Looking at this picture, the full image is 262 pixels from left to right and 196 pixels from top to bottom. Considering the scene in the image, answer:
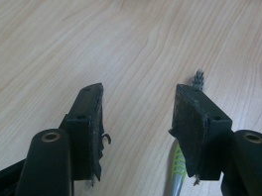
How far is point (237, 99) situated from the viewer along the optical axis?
21.8 cm

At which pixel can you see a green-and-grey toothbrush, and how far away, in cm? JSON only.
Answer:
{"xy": [174, 184], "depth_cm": 17.5}

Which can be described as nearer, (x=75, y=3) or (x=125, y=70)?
(x=125, y=70)

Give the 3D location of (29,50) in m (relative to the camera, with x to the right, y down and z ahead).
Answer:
(-0.110, -0.051, 0.225)

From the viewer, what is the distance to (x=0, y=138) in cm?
18.6

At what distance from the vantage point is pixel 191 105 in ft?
0.293

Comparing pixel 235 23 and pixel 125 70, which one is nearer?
pixel 125 70

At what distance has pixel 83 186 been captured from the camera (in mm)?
175

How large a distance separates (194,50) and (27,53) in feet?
0.594

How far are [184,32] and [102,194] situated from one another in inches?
7.51

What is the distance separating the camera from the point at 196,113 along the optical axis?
84mm

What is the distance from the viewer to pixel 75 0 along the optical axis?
0.258 m

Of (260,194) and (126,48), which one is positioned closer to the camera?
(260,194)

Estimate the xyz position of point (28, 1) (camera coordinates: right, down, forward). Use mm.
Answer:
(-125, -118, 253)

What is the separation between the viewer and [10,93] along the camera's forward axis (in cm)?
20.4

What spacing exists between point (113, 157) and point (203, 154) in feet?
0.385

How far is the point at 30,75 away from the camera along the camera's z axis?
21.3 centimetres

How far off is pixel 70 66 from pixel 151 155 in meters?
0.119
